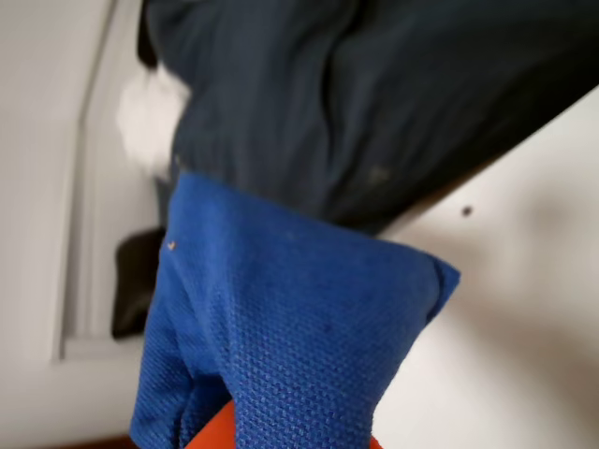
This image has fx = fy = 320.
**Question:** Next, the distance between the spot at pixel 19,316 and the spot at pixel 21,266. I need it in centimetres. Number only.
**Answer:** 12.8

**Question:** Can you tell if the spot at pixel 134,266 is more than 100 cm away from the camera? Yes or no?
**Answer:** no

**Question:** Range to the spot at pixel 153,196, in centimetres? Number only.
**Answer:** 107.0

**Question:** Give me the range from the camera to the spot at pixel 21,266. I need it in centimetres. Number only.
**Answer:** 77.6

